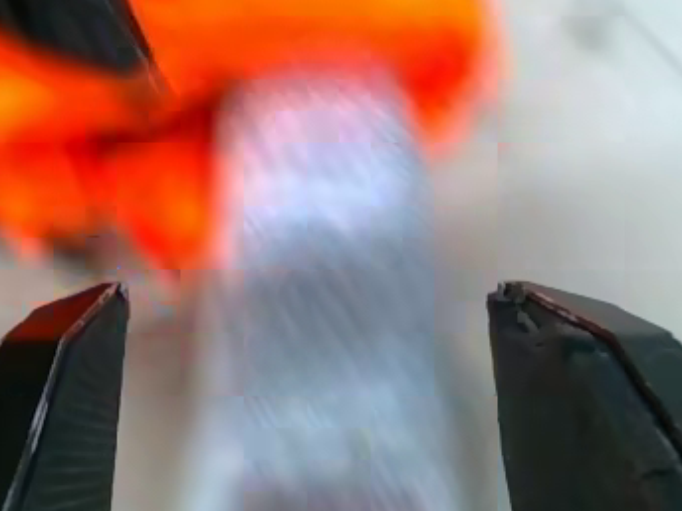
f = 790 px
Query: Tell me the distance from the camera to the surface at [510, 331]. Round it.
Result: 10 cm
Query: Nearer to camera: the surface at [110, 127], or the surface at [36, 496]?
Result: the surface at [36, 496]
Query: Estimate the distance between the camera and the point at [314, 416]. Round it.
Result: 12 cm
Query: Between the surface at [169, 288] and the surface at [677, 422], which is further from where the shot was taken?
Result: the surface at [169, 288]
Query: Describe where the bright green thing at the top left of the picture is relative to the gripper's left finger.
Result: The bright thing at the top left is orange, not green, and it is above the left finger.
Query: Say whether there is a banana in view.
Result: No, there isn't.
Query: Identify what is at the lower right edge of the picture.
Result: It is a black gripper finger.
